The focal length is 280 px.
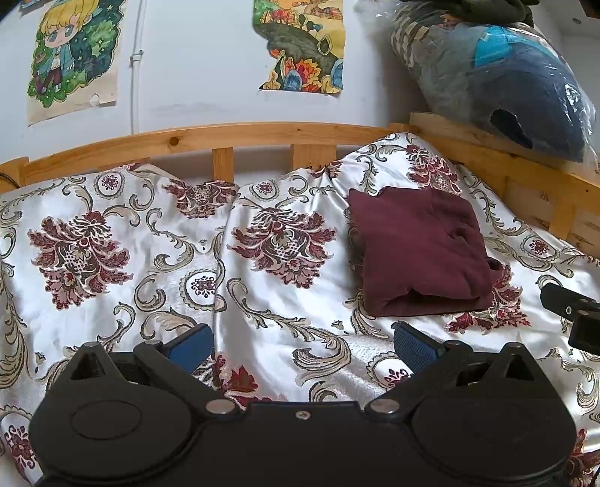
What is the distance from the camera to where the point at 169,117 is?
54.1cm

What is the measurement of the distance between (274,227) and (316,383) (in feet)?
0.907

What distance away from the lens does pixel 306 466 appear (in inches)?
1.67

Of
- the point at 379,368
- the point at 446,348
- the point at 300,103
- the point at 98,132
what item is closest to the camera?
the point at 446,348

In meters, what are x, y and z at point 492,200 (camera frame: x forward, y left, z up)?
(0.516, -0.418, 0.129)

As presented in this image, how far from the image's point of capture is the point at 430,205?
44.2cm

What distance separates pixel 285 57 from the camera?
1.916 feet

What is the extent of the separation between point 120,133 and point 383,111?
73.6cm

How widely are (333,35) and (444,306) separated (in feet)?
2.411

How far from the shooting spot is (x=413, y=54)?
551 millimetres

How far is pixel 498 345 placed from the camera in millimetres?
255

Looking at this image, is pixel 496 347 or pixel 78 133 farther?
pixel 78 133

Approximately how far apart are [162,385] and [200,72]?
27.02 inches

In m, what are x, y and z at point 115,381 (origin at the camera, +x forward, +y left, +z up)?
(0.061, 0.052, -0.034)

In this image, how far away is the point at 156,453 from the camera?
40mm

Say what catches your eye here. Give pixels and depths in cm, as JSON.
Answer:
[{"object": "glossy floral bedspread", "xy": [149, 262], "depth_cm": 37.0}]

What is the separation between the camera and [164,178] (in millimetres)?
515

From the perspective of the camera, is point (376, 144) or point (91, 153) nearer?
point (91, 153)
